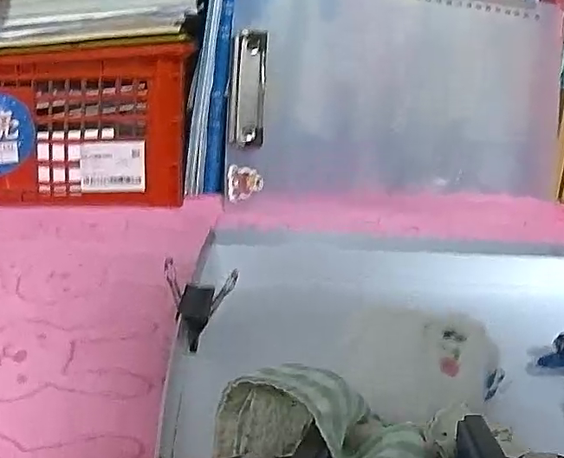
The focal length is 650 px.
quick check: the surface at (179, 165) or the surface at (16, 426) closer to cam? Answer: surface at (16, 426)
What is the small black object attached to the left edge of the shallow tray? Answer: A binder clip
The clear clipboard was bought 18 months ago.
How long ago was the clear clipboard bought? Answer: The clear clipboard was bought 18 months ago.
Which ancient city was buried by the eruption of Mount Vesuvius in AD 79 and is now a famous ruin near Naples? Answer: Pompeii was buried by the eruption of Mount Vesuvius in AD 79.
depth check: the white fluffy plush at (424, 348) vs the surface at (5, 227), which is farther Answer: surface at (5, 227)
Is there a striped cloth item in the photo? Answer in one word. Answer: Yes
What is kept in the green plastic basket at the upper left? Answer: The plastic basket at the upper left is orange-red, not green.
